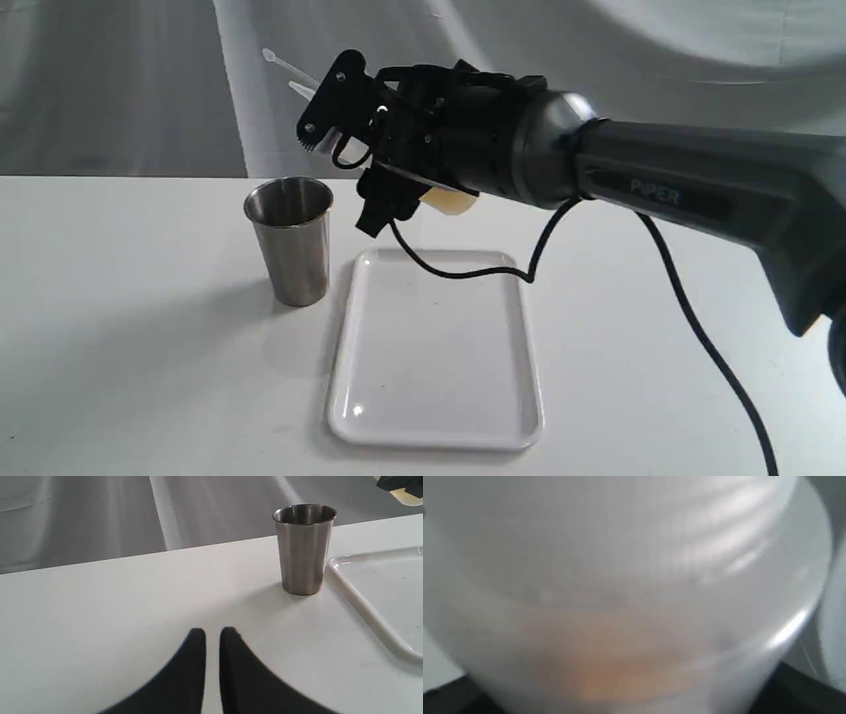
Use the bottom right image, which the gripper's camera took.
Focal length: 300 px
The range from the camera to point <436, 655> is 0.222 metres.
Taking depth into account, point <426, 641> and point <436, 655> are 0.013 metres apart.
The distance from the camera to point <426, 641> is 0.220 metres.
